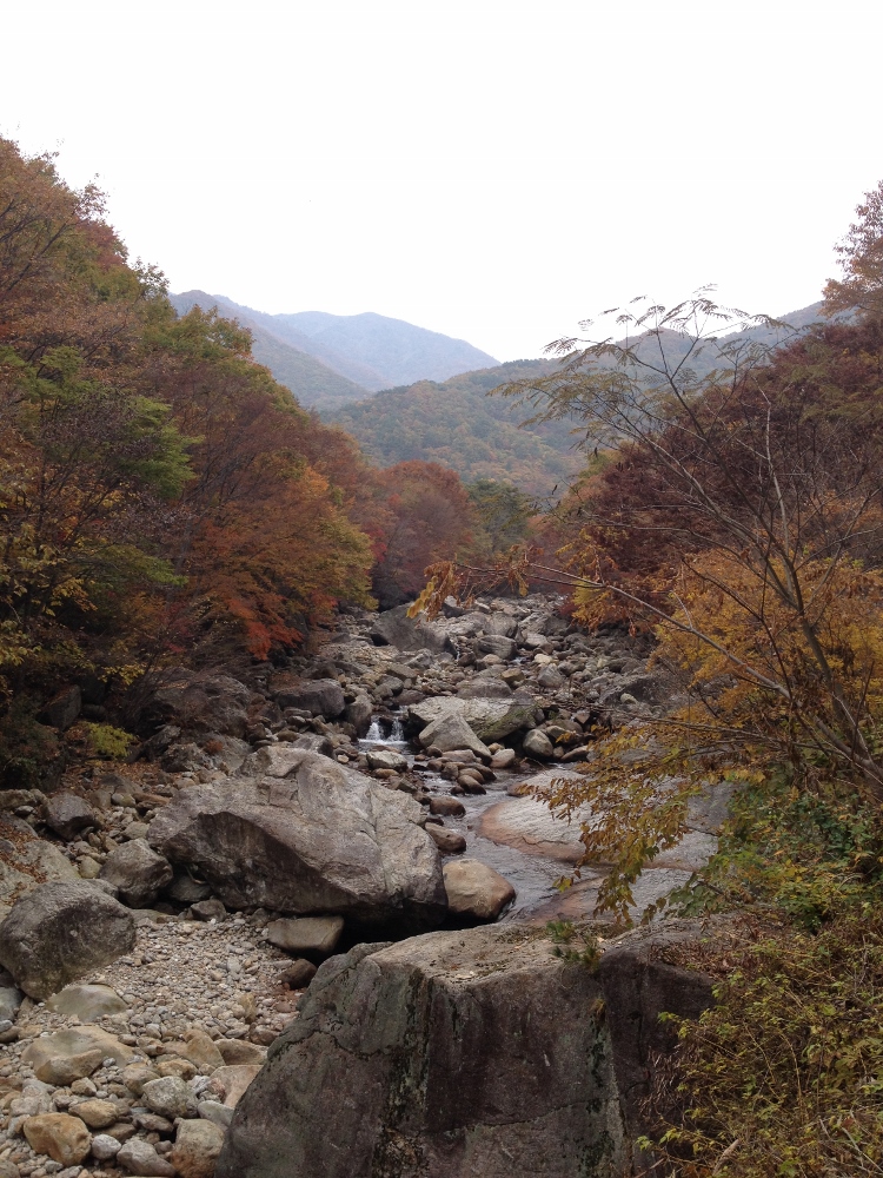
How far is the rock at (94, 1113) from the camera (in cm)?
586.3
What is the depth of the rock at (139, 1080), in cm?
637.1
